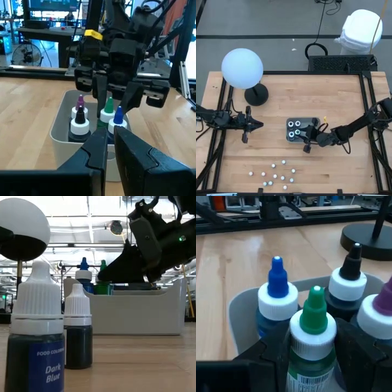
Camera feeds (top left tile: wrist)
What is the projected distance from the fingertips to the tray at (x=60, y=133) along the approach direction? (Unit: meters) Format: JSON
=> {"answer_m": 0.186}
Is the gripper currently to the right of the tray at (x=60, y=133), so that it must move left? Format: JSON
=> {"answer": true}
